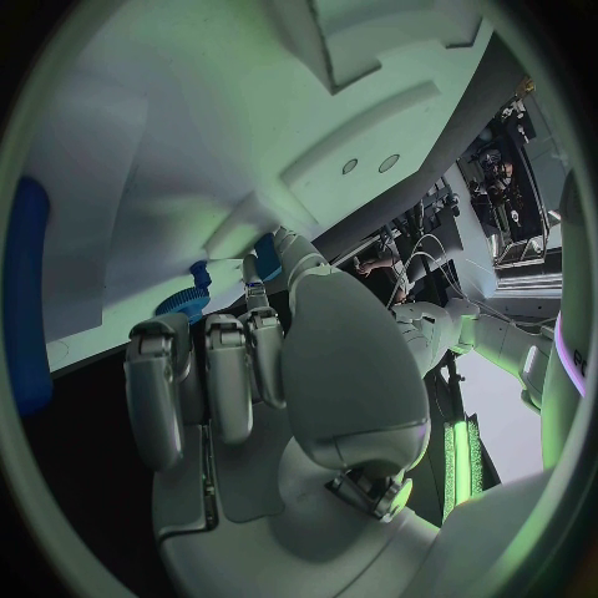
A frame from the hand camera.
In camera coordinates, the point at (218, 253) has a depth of 4.4 in.
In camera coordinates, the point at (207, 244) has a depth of 4.1 in.
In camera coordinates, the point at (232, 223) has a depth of 3.8 in.
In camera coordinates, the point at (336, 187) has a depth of 4.6 in.
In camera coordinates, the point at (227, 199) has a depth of 3.2 in.
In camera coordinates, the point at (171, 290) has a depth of 5.0 in.
